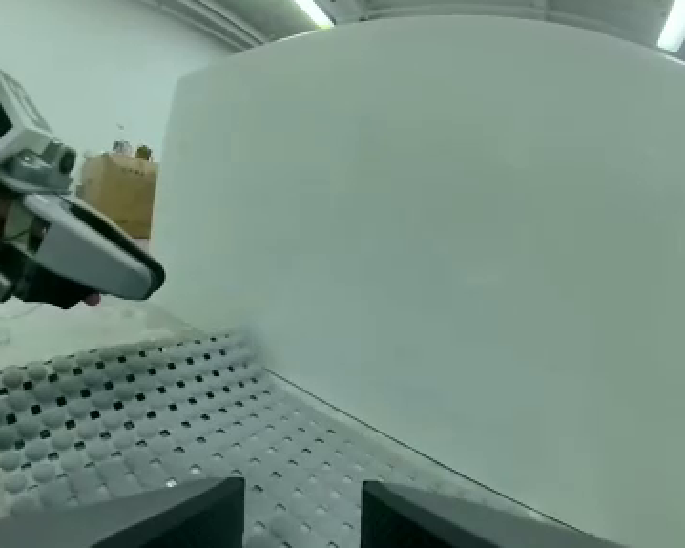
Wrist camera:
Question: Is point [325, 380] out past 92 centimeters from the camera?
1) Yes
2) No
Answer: 2

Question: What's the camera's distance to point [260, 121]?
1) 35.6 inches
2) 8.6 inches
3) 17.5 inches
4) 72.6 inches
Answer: 3

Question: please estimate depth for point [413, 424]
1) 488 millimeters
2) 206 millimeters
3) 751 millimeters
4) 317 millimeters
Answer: 4

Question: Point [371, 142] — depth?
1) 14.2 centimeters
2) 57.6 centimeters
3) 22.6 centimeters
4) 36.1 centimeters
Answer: 4

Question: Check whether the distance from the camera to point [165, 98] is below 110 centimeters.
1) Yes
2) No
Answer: 2

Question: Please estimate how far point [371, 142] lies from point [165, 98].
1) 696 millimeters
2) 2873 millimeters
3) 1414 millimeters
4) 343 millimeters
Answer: 2

